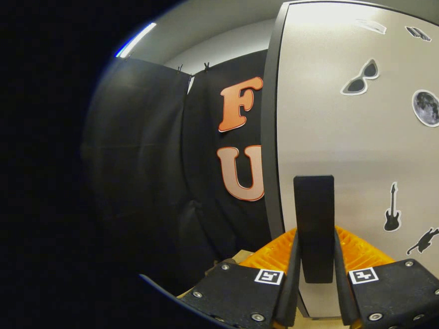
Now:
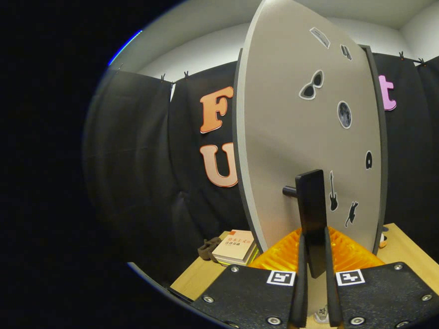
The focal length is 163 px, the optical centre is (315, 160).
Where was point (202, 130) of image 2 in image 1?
[221, 128]
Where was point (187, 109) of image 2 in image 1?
[206, 104]
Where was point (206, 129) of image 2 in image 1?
[225, 127]
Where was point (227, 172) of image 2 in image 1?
[249, 183]
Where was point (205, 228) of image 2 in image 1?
[218, 245]
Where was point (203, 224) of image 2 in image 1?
[216, 240]
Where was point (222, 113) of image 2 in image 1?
[247, 108]
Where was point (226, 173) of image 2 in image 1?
[248, 183]
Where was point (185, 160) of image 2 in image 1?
[199, 163]
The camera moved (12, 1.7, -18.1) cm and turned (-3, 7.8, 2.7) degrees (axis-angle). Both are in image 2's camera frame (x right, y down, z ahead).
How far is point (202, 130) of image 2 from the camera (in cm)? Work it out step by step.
In image 1: (221, 128)
Lens distortion: too large to triangulate
Depth ≈ 86.6 cm
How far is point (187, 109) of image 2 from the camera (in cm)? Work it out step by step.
In image 1: (206, 104)
Lens distortion: too large to triangulate
Depth ≈ 85.2 cm
